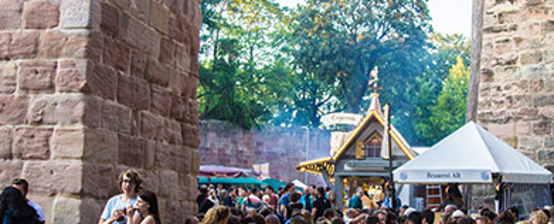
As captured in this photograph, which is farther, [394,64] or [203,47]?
[394,64]

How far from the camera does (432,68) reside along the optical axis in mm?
48474

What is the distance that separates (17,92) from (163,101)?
1575mm

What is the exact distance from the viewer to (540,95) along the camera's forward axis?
1276cm

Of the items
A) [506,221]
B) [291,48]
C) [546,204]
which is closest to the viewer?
[506,221]

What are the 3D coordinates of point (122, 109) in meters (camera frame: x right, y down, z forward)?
(-1.22, -0.02, 6.56)

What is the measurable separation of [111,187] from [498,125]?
8398mm

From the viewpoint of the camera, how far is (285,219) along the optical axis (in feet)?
40.8

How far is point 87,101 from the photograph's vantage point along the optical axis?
599 cm

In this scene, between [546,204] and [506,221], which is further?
[546,204]

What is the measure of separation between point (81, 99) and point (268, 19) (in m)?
38.3

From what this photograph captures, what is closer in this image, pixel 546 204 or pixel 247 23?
pixel 546 204

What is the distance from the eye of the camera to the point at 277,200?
18.5 meters

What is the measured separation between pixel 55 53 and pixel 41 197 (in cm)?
105

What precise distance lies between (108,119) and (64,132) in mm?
408

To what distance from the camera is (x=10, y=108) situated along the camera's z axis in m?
6.19

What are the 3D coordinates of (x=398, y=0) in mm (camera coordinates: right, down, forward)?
(6896, -6295, 46211)

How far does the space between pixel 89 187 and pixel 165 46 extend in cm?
197

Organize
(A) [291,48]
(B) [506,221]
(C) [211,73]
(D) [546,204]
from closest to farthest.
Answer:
(B) [506,221] < (D) [546,204] < (C) [211,73] < (A) [291,48]

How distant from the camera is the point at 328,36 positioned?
149 feet

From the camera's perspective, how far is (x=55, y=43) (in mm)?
6109

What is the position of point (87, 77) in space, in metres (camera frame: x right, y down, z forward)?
(-1.36, -0.25, 5.98)

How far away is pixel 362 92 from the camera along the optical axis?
151ft
